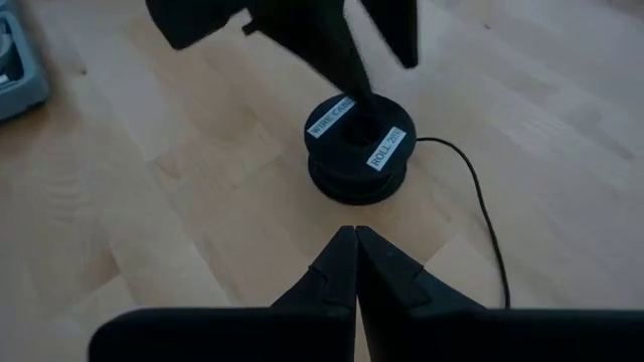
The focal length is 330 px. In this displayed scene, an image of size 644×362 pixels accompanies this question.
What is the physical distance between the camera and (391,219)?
0.685ft

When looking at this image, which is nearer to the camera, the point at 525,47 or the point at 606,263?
the point at 606,263

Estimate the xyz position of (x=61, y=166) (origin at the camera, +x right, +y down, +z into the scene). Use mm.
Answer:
(-195, -11, 240)

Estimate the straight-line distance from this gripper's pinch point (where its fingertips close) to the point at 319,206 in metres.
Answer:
0.107

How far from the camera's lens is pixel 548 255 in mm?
192

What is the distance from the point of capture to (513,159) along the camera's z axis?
9.04 inches

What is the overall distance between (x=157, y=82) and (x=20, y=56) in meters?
0.106

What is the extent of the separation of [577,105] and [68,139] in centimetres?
39.8

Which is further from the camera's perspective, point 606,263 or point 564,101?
point 564,101

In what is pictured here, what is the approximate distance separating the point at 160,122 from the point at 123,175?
5.2 centimetres

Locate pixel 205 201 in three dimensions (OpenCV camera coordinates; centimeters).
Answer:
(-8.1, 1.3, 22.1)

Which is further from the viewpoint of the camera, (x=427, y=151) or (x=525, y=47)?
(x=525, y=47)

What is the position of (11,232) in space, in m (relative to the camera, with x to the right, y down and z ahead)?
(-0.205, 0.033, 0.212)

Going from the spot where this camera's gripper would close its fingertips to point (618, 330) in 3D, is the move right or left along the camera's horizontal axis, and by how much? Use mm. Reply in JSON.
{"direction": "right", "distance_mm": 21}

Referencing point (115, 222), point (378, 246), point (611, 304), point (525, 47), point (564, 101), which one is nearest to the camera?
point (378, 246)

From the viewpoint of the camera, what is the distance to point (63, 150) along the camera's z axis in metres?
0.248

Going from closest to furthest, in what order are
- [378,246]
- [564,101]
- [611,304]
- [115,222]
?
[378,246] → [611,304] → [115,222] → [564,101]

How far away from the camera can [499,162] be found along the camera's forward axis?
0.229 metres

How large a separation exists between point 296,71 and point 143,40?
16.1cm

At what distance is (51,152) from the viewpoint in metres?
0.247

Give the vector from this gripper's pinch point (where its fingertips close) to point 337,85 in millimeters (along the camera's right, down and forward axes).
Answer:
(-4, -73, 78)

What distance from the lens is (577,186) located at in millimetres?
216

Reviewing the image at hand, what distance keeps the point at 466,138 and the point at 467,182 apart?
0.128ft

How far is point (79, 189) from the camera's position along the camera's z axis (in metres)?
0.229

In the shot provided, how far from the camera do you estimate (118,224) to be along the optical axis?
8.38 inches

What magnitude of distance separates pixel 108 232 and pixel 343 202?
0.154 metres

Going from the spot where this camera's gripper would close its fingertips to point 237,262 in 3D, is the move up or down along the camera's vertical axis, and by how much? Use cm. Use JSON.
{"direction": "down", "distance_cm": 3.0}
